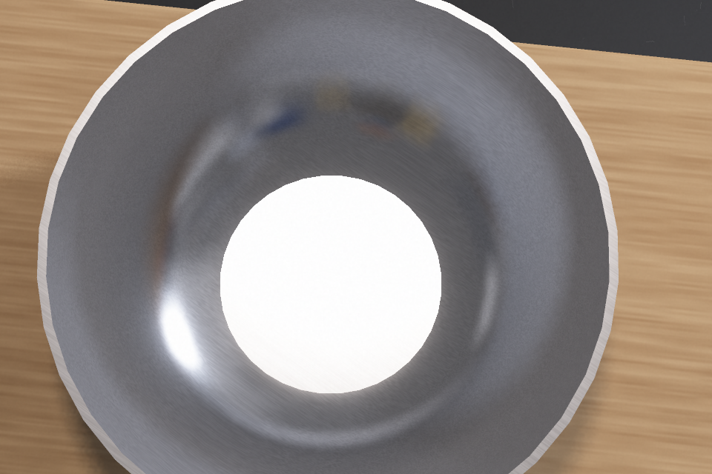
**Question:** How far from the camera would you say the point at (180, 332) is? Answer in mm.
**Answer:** Seen from the camera, the point at (180, 332) lies at a depth of 622 mm.

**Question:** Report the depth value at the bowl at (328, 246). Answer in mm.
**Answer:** From where the picture was taken, the bowl at (328, 246) is about 633 mm away.

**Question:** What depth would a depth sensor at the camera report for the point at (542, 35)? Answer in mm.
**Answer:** Relative to the camera, the point at (542, 35) sits at a depth of 1555 mm.

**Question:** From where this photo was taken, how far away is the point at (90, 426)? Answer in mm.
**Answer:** The range from the camera to the point at (90, 426) is 565 mm.

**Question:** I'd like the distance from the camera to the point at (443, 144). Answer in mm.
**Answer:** The camera depth at the point at (443, 144) is 629 mm.

